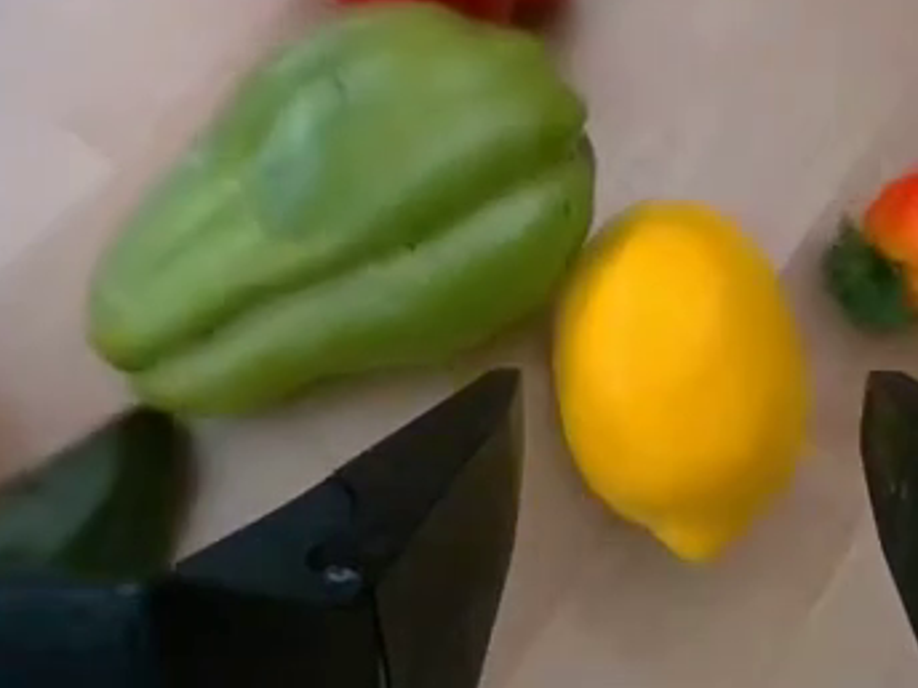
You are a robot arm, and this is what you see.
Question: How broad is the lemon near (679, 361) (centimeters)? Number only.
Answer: 5.8

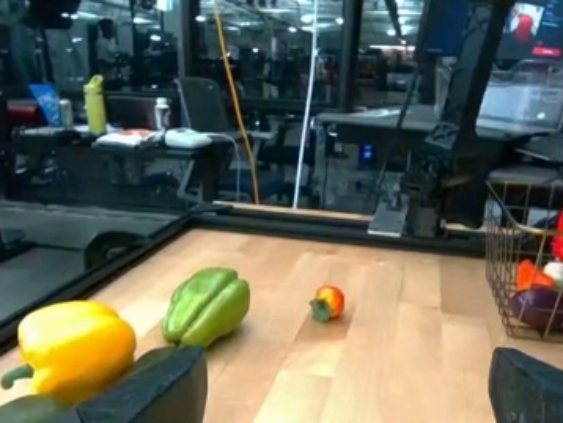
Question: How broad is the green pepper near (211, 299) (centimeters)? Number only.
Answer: 8.8

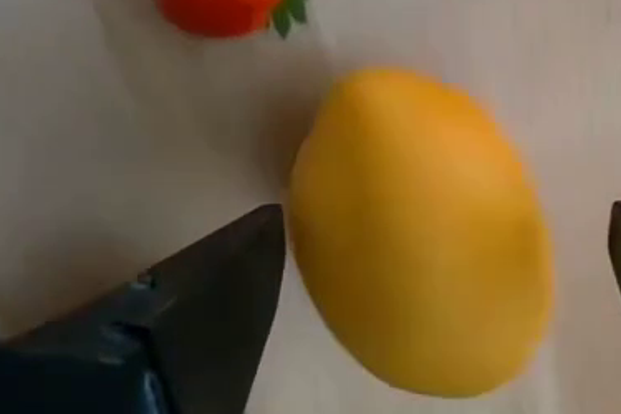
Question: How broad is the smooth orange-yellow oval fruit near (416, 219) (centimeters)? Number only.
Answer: 5.3

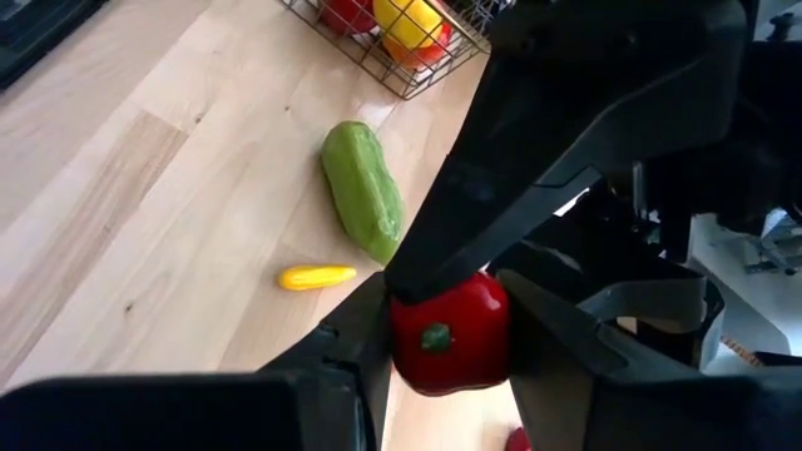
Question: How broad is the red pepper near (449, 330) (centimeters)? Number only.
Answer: 2.6

